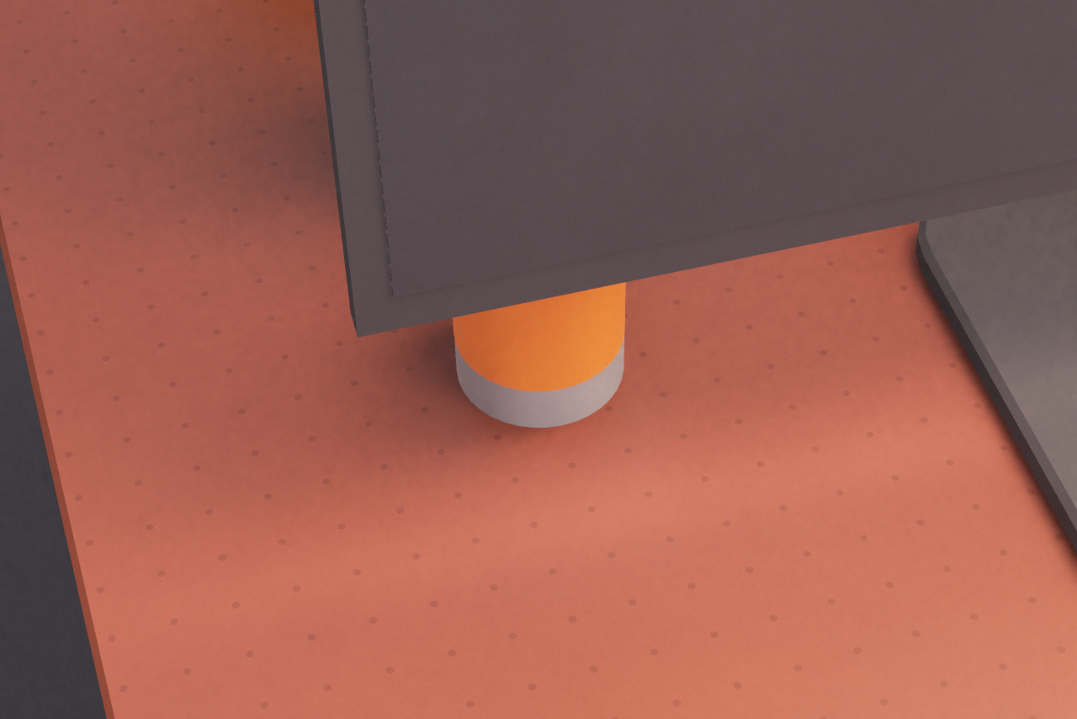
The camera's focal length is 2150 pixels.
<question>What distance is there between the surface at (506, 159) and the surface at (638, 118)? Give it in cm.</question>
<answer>3.0 cm</answer>
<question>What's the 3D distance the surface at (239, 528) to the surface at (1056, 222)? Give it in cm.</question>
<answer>25.2 cm</answer>
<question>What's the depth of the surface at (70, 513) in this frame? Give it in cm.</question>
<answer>57.4 cm</answer>
